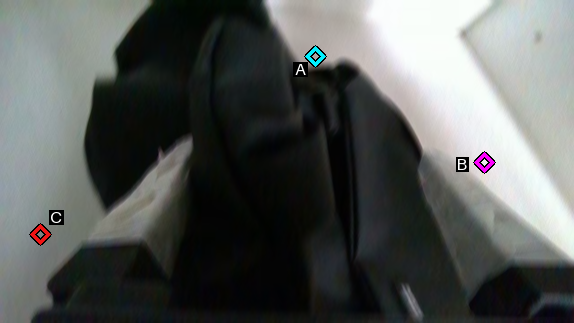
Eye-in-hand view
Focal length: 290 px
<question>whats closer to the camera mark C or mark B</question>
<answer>mark C</answer>
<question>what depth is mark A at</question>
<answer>0.382 m</answer>
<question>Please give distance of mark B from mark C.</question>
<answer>0.502 m</answer>
